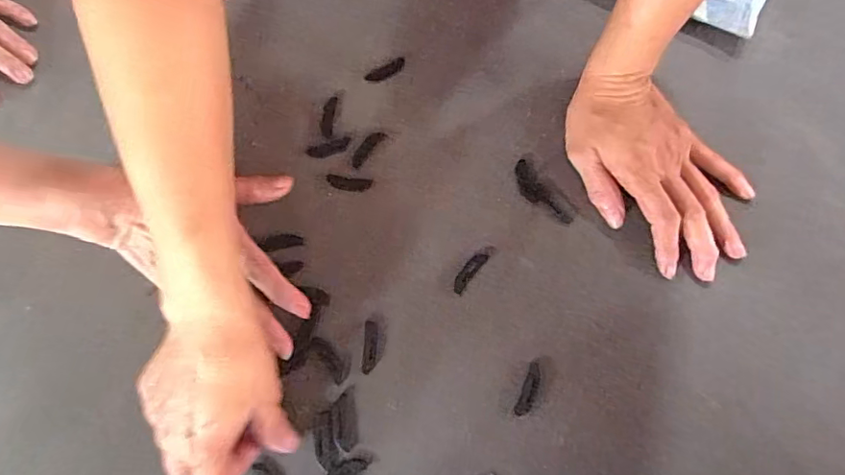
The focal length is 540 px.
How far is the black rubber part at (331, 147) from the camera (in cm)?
42.5
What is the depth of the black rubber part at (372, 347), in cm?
37.5
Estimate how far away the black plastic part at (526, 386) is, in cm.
36.2
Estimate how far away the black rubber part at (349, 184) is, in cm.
41.5
